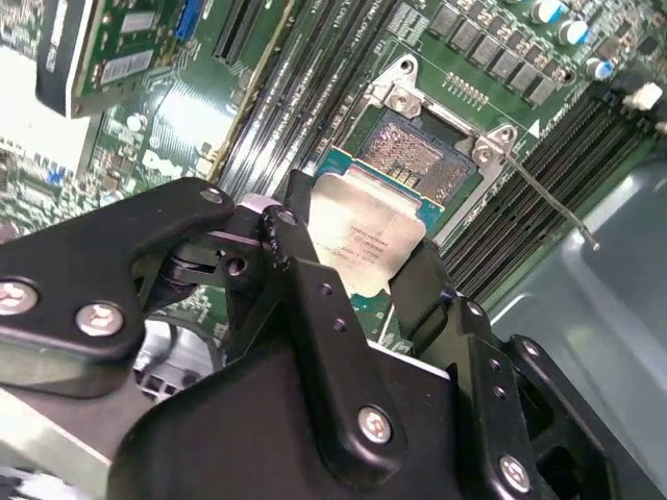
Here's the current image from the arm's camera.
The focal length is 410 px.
quick q: the point at <410, 202> under 0.07 m from the cam? no
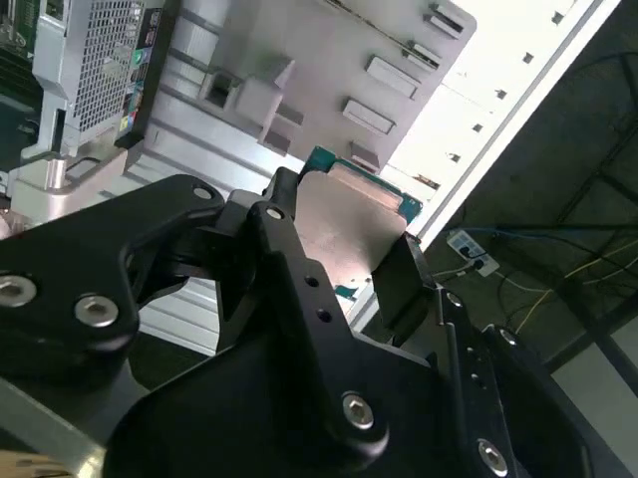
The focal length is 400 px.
quick q: the point at <195, 99> under 1 m from the cam? yes
